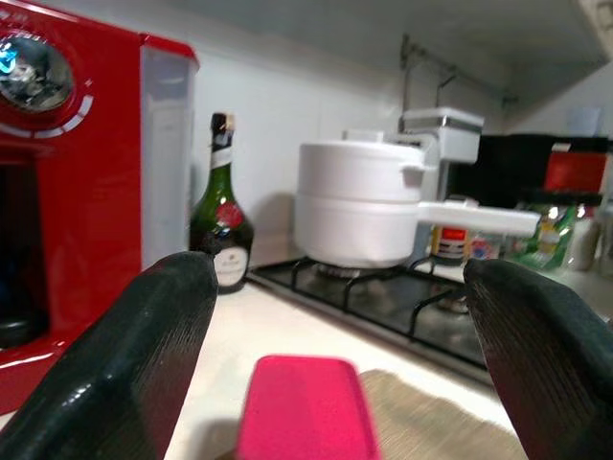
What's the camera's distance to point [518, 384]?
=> 3.0 in
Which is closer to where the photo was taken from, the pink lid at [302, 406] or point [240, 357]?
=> The pink lid at [302, 406]
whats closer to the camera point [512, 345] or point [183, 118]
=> Point [512, 345]
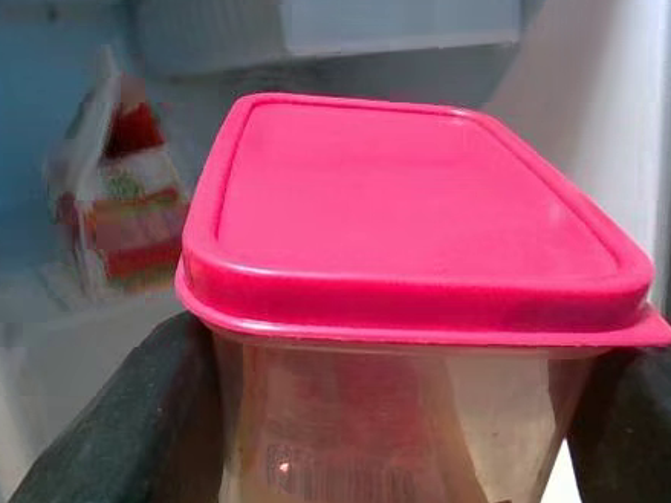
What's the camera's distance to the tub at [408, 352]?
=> 2.9 in
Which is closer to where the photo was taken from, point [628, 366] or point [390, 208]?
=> Point [628, 366]
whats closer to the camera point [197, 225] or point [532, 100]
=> Point [197, 225]
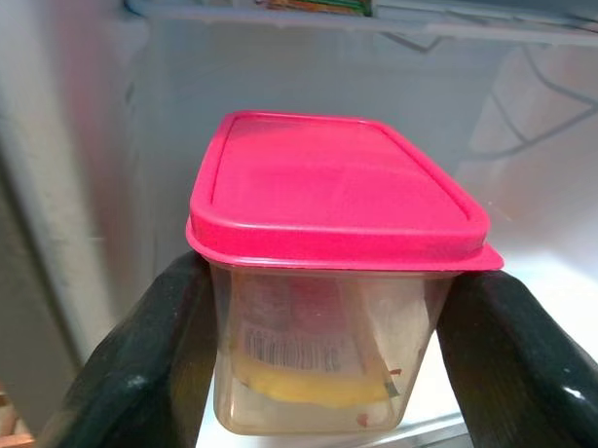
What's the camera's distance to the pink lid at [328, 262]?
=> 3.1 in
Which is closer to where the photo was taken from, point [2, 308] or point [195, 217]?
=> Point [195, 217]
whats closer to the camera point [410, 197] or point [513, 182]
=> Point [410, 197]
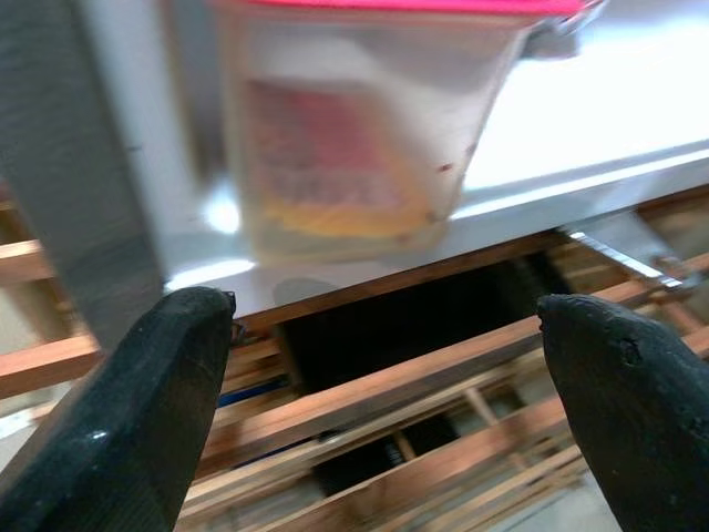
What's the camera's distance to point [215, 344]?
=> 3.4 in
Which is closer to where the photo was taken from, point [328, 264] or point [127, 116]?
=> Point [127, 116]
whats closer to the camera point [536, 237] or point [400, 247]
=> Point [400, 247]
